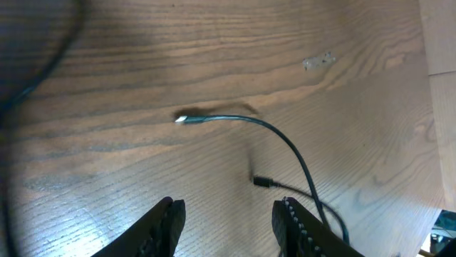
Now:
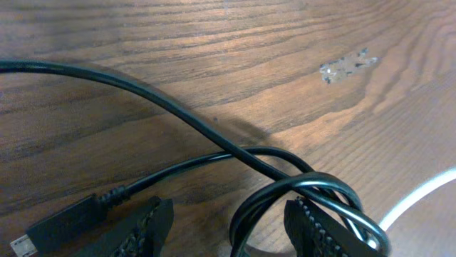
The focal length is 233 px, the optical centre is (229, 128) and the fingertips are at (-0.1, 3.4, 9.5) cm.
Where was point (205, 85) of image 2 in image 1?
[251, 63]
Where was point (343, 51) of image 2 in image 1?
[317, 52]
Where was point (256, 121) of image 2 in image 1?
[269, 84]
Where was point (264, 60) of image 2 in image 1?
[277, 53]
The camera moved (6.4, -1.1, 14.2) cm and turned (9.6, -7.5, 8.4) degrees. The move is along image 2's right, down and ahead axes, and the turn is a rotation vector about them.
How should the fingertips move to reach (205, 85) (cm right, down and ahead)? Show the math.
Match in image 1: (251, 63)
Lens distortion: small
Without the rotation = (251, 63) rotated by (-9.6, 7.5, -8.4) degrees = (274, 98)
Disparity in x = 274 - 205 = 69 px
Pixels from centre = 274 - 229 = 45 px
Depth = (focal length × move right - pixels from centre × move ahead) / disparity = (233 × 6.4 - 45 × 14.2) / 69 = (1491.2 - 639) / 69 = 852.2 / 69 = 12.4 cm
Right of the camera = (x - centre x) × depth / focal length = (205 - 229) × 12.4 / 233 = -1.3 cm
Down from the camera = (y - centre y) × depth / focal length = (85 - 128) × 12.4 / 233 = -2.3 cm
From the fingertips = (right, down, depth) - fingertips = (-1.3, -2.3, 12.4) - (-0.1, 3.4, 9.5) = (-1.2, -5.7, 2.9) cm
Would the fingertips close on that exact spot? no
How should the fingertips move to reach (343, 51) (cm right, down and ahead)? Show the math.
Match in image 1: (317, 52)
Lens distortion: small
Without the rotation = (317, 52) rotated by (-9.6, 7.5, -8.4) degrees = (339, 76)
Disparity in y = 76 - 51 = 25 px
Pixels from centre = 76 - 128 = -52 px
Depth = (focal length × move down - pixels from centre × move ahead) / disparity = (233 × (-1.1) - (-52) × 14.2) / 25 = (-256.3 - (-738.4)) / 25 = 482.1 / 25 = 19.3 cm
Right of the camera = (x - centre x) × depth / focal length = (343 - 229) × 19.3 / 233 = 9.4 cm
Down from the camera = (y - centre y) × depth / focal length = (51 - 128) × 19.3 / 233 = -6.4 cm
From the fingertips = (right, down, depth) - fingertips = (9.4, -6.4, 19.3) - (-0.1, 3.4, 9.5) = (9.5, -9.8, 9.8) cm
Would the fingertips close on that exact spot? no
